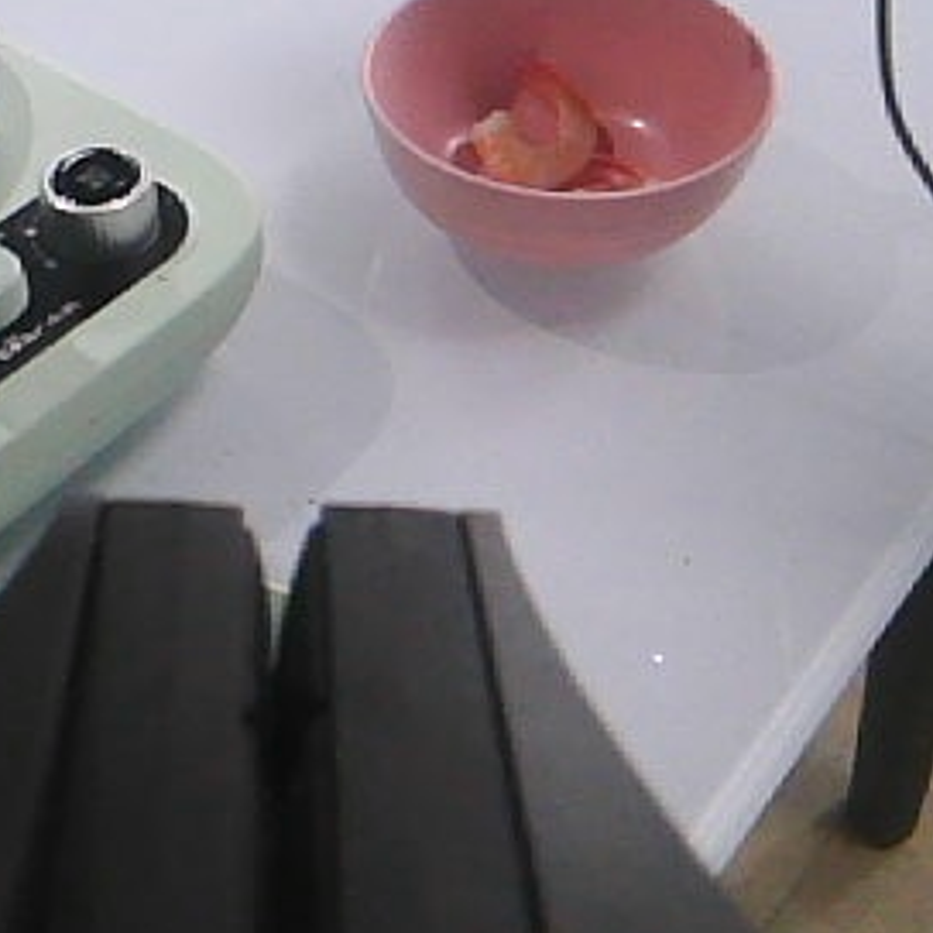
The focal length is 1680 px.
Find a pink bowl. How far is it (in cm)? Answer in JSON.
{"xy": [674, 77], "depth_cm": 59.0}
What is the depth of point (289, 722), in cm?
9.8
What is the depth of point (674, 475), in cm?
49.7
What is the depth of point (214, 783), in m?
0.085
